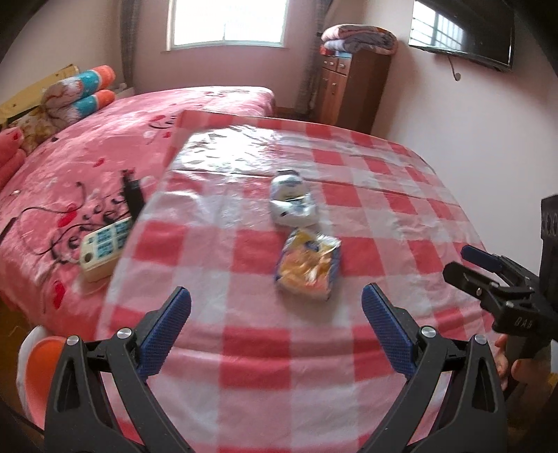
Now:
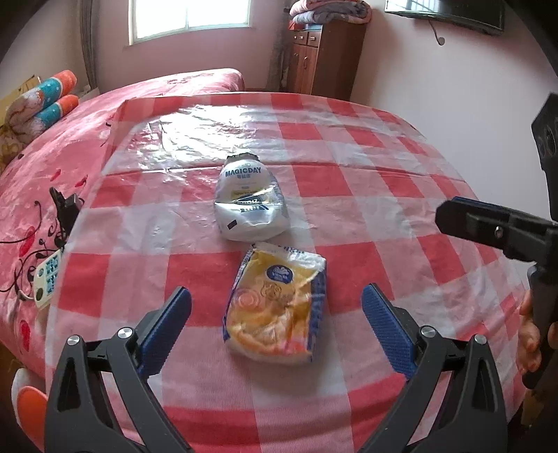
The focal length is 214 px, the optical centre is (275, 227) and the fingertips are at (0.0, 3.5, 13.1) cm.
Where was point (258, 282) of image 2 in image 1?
[299, 248]
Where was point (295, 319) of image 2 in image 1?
[321, 270]
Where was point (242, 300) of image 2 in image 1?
[289, 257]
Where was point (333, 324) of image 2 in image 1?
[343, 282]
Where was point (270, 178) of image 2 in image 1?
[307, 189]
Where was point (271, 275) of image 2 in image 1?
[307, 245]
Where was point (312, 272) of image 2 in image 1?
[332, 247]
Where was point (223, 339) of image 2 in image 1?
[275, 280]
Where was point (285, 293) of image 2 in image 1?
[315, 257]
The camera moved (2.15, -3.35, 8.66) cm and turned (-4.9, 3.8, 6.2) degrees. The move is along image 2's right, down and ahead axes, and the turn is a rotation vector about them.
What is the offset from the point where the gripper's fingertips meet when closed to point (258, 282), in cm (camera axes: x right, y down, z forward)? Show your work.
In image 1: (299, 248)
Lens distortion: small
Corrected for the turn = (299, 248) rotated by (4.9, -3.8, -6.2) degrees = (286, 228)
Shift in y = 228 - 282 = -54 px
Pixels from centre = 228 - 227 = 1 px
Depth = (focal length × move down - pixels from centre × move ahead) / shift = (214 × (-3.35) - 1 × 8.66) / (-54) = (-716.9 - 8.66) / (-54) = -725.56 / (-54) = 13.4 cm
Right of the camera = (x - centre x) × depth / focal length = (258 - 275) × 13.4 / 214 = -1.1 cm
Down from the camera = (y - centre y) × depth / focal length = (282 - 227) × 13.4 / 214 = 3.4 cm
From the fingertips = (right, down, depth) - fingertips = (-1.1, 3.4, 13.4) - (0.0, 3.5, 13.1) = (-1.1, -0.1, 0.3) cm
Would closing now pinch that exact spot? yes
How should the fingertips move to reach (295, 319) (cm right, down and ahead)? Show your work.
In image 1: (321, 270)
Lens distortion: small
Corrected for the turn = (321, 270) rotated by (4.9, -3.8, -6.2) degrees = (309, 247)
Shift in y = 247 - 319 = -72 px
Pixels from centre = 247 - 227 = 20 px
Depth = (focal length × move down - pixels from centre × move ahead) / shift = (214 × (-3.35) - 20 × 8.66) / (-72) = (-716.9 - 173.2) / (-72) = -890.1 / (-72) = 12.4 cm
Right of the camera ≈ 1.2 cm
Down from the camera ≈ 5.7 cm
From the fingertips = (right, down, depth) - fingertips = (1.2, 5.7, 12.4) - (0.0, 3.5, 13.1) = (1.2, 2.2, -0.7) cm
Would closing now pinch that exact spot? no
